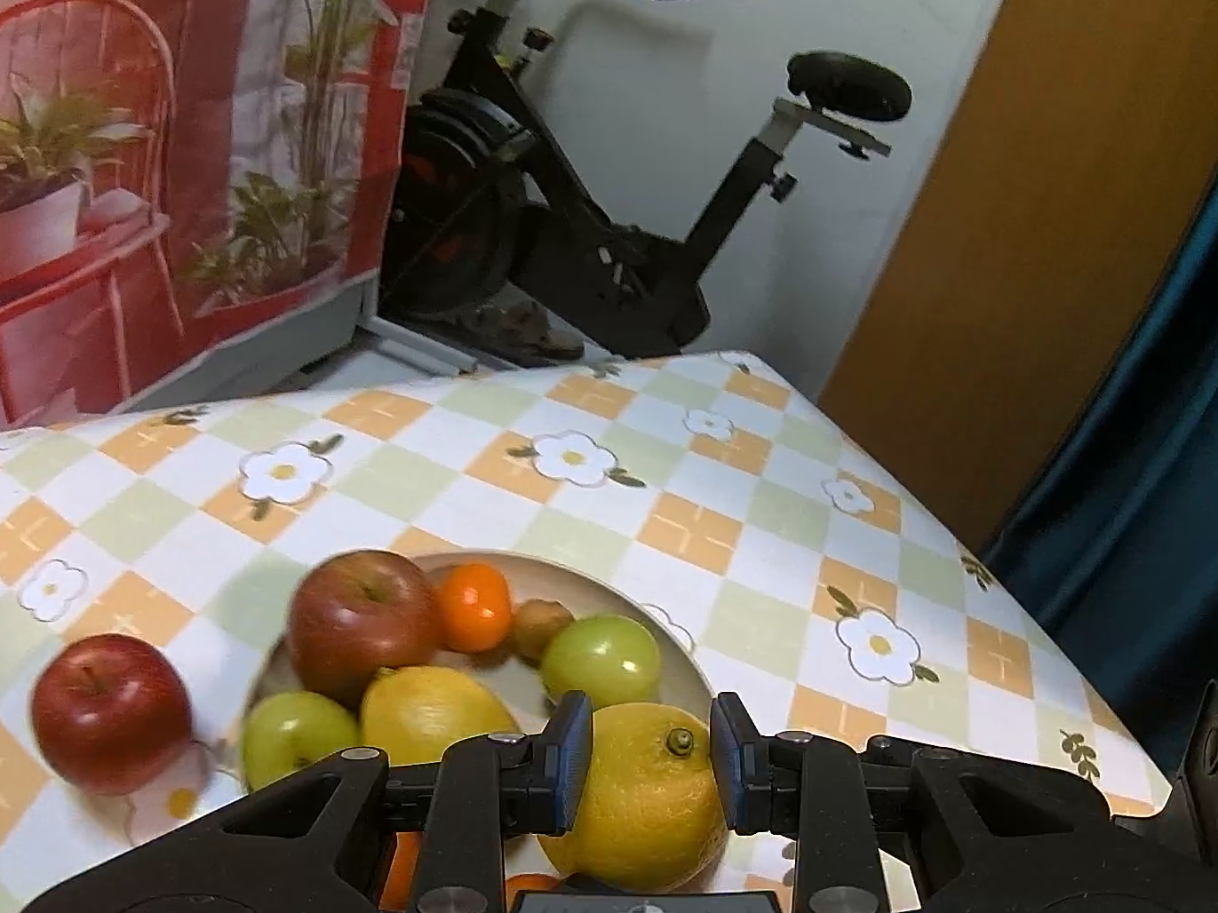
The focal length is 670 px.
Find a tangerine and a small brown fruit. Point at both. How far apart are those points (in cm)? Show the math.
Tangerine: at (475, 607), depth ≈ 27.1 cm
Small brown fruit: at (543, 625), depth ≈ 27.9 cm
Gap across the image ≈ 2.9 cm
Depth gap = 27.9 − 27.1 = 0.8 cm
Distance = √(gap across the image² + depth gap²) = √(2.9² + 0.8²) = 3.0 cm
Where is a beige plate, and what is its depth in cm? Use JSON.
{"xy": [596, 594], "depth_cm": 30.6}
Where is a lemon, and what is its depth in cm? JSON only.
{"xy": [434, 714], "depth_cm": 19.7}
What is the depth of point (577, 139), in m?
1.242
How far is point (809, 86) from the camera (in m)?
0.790
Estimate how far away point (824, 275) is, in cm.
127.0
